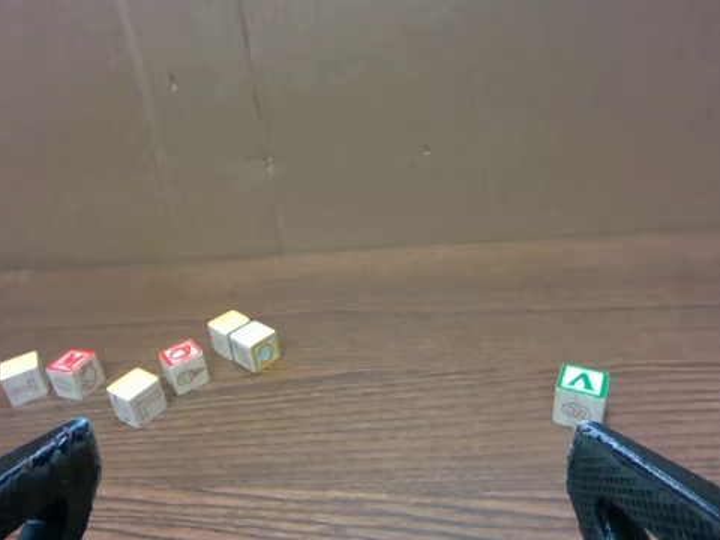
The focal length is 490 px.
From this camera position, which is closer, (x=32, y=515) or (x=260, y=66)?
(x=32, y=515)

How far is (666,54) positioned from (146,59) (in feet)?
1.89

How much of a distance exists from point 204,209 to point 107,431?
33.8 cm

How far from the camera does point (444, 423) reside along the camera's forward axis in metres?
0.35

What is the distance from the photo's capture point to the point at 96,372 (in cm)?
41.6

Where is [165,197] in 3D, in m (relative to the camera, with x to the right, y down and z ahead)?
(-0.259, -0.097, 0.633)

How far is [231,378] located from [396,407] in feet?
0.48

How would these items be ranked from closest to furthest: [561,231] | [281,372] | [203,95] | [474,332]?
[281,372] → [474,332] → [203,95] → [561,231]

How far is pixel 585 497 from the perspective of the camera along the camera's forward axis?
3.61 inches

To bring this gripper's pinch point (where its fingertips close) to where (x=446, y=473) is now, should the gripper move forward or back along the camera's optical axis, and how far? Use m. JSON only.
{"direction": "forward", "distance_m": 0.217}

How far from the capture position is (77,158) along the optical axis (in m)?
0.62

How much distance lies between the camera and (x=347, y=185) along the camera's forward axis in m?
0.61

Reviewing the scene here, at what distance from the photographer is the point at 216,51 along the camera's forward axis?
551 mm

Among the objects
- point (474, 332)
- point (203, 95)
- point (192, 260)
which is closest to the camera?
point (474, 332)

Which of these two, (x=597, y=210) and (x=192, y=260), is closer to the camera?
(x=597, y=210)

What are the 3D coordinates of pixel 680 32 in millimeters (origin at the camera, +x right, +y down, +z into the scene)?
(327, -244, 514)

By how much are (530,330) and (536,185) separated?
224 mm

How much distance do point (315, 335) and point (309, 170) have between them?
0.23m

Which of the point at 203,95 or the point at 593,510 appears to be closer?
the point at 593,510

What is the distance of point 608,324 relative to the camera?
442 millimetres

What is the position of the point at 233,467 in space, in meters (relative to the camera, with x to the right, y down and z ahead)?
(-0.087, 0.135, 0.329)

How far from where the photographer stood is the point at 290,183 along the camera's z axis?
612 millimetres

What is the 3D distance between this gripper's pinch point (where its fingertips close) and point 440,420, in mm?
276

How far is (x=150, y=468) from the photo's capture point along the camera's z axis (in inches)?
13.06

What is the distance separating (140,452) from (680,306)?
1.558 ft

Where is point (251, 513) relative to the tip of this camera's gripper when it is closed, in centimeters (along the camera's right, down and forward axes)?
(-6.1, 11.6, 20.1)

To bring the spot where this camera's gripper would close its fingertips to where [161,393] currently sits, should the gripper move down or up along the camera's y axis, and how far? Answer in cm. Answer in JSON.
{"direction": "down", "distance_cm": 6.4}
